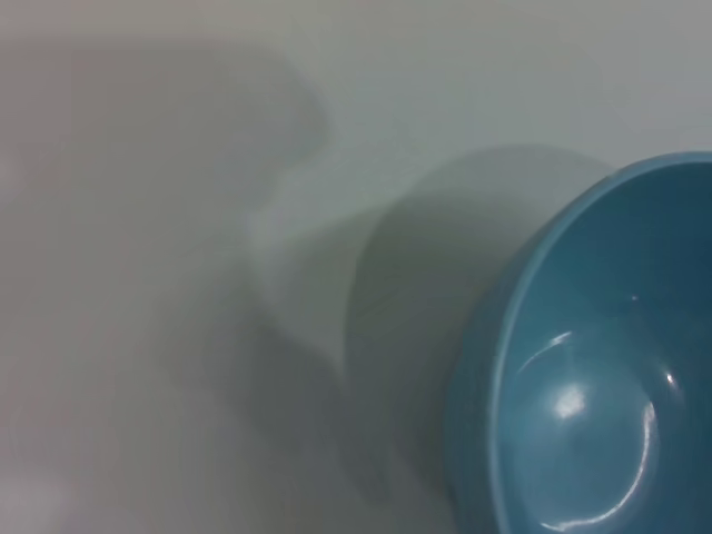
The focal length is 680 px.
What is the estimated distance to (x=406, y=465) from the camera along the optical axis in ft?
0.69

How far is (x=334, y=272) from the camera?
0.21m

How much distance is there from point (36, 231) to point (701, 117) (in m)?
0.24

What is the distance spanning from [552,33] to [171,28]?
0.14 m

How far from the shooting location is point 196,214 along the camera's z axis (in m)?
0.20

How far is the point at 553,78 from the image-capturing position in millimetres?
246

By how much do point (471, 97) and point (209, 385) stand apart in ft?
0.43

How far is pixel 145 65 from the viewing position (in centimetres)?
20.6

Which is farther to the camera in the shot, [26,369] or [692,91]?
[692,91]

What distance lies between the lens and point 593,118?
0.25 metres

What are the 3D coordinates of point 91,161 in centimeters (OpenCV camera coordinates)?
(-7.4, -3.1, 19.8)

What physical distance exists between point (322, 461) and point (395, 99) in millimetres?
119

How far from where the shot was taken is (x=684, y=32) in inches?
10.47

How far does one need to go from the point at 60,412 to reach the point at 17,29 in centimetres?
11.1

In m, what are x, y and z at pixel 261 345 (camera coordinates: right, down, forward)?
(-0.026, 0.023, 0.203)

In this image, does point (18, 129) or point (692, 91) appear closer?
point (18, 129)

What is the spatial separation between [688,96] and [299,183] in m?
0.16

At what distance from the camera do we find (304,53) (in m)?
0.22

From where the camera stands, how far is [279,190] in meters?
0.21

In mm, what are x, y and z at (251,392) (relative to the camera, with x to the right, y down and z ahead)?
(-28, 36, 200)
